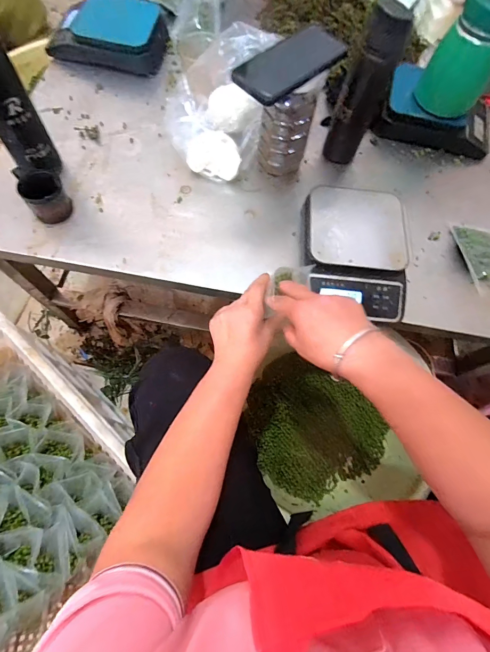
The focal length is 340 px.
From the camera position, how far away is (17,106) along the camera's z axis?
18.47 inches

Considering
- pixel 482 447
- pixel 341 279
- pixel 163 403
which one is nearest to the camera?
pixel 482 447

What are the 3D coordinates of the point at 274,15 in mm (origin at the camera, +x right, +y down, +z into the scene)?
(67, -705, 768)

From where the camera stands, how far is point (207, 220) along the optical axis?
572 mm

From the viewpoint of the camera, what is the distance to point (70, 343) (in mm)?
931

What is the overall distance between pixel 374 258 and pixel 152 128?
47.6 cm

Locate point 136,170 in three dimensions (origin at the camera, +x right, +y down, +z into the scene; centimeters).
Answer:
(-19.3, -27.6, 60.0)

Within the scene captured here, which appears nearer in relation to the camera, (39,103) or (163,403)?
(163,403)

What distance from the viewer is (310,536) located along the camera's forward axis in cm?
45.2

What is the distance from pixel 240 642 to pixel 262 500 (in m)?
0.26

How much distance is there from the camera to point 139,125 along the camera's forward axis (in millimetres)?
641

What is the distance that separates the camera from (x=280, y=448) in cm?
64.4

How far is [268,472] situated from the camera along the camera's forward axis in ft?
2.08

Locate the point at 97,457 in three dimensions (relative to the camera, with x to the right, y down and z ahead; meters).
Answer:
(-0.239, 0.213, 0.549)

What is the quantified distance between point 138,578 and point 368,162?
0.72m

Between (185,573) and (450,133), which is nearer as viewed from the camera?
(185,573)

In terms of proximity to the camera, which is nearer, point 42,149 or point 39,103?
point 42,149

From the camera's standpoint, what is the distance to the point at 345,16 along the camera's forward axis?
2.362ft

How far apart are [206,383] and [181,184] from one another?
37.2cm

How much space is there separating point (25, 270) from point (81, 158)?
9.50 inches

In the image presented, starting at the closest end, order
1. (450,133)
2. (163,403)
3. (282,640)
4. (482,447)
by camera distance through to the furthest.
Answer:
(282,640)
(482,447)
(163,403)
(450,133)

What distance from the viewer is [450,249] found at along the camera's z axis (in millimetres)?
565

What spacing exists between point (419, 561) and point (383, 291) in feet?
1.18
